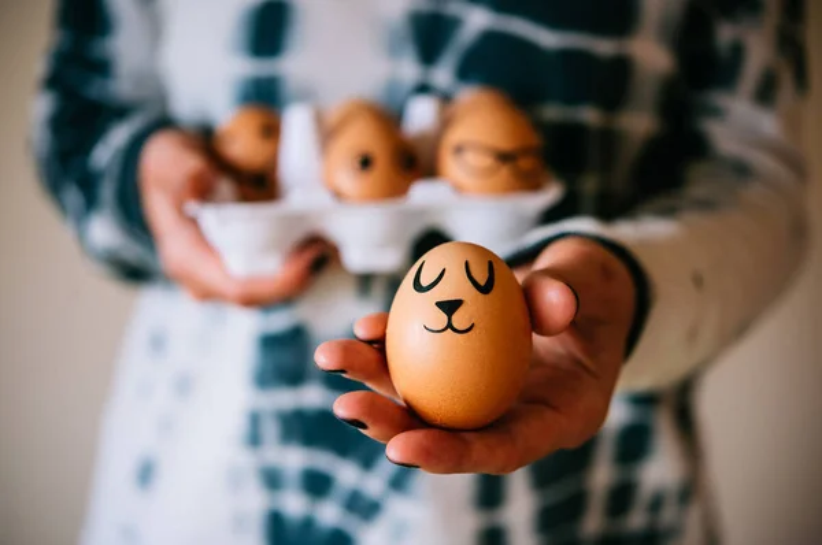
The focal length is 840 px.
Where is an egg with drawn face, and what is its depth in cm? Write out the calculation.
Location: (459, 337)
Opposite edges: (458, 429), (461, 243)
Size in pixels = √((461 − 458)² + (429 − 243)²) = 186 px
Actual size ≈ 5.6 cm
Depth = focal length × actual size ÷ size in pixels = 840 × 5.6 ÷ 186 = 25.3 cm
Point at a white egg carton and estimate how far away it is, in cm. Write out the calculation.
Location: (360, 222)
Opposite edges: (191, 214), (561, 195)
Size in pixels = √((561 − 191)² + (214 − 195)²) = 370 px
Actual size ≈ 15.7 cm
Depth = focal length × actual size ÷ size in pixels = 840 × 15.7 ÷ 370 = 35.6 cm
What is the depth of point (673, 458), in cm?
42.7
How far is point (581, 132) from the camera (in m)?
0.425
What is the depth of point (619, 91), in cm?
43.4
